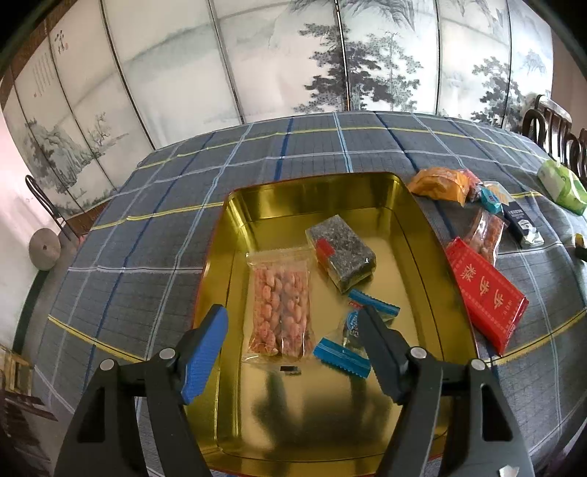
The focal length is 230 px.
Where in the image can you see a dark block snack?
[341, 252]

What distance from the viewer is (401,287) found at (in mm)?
178

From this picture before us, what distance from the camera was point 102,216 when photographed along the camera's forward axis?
37.0 centimetres

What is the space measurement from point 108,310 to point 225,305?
0.181 m

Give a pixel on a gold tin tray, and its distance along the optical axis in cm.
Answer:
(234, 257), 21.9 cm

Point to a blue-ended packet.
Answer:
[352,330]

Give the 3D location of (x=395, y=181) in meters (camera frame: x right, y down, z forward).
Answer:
(0.102, -0.068, 0.201)

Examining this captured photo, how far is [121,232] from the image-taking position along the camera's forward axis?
30.9cm

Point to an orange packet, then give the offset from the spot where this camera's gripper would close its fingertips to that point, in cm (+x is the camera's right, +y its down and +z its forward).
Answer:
(438, 183), offset (17.6, -11.4, 9.1)

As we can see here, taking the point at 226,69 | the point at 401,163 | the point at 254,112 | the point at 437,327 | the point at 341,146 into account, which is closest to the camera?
the point at 437,327

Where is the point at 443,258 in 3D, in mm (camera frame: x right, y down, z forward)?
(107, 6, 135)

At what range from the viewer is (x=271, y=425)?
125mm

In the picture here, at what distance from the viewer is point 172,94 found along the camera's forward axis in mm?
754

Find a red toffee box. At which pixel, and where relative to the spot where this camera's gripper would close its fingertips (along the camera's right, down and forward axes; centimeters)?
(484, 289), offset (16.8, 0.0, 1.2)

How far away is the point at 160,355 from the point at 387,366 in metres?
0.085

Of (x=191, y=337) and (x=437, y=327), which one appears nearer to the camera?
(x=191, y=337)

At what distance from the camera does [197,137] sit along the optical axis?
20.77 inches

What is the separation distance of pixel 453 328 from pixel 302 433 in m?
0.127

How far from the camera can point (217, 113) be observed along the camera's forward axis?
88.0 centimetres

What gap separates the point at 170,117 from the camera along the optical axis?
2.768 feet

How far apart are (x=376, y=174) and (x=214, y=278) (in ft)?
0.590

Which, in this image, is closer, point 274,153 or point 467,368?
point 467,368
